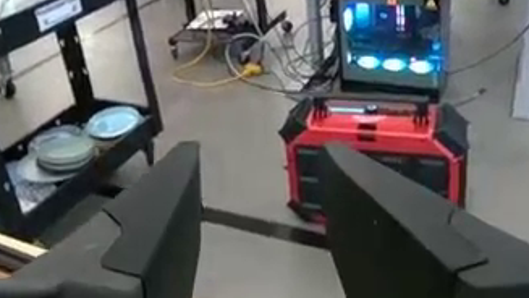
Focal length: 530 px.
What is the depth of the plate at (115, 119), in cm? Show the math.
Real size ≈ 20.7 cm
Edge pixels: (88, 123), (138, 123)
Apparent size = 138 − 88 = 50 px
Depth = focal length × real size ÷ apparent size = 530 × 20.7 ÷ 50 = 219.4 cm
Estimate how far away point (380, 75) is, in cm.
252.2
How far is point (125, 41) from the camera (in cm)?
368.4
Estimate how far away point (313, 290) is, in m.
1.52
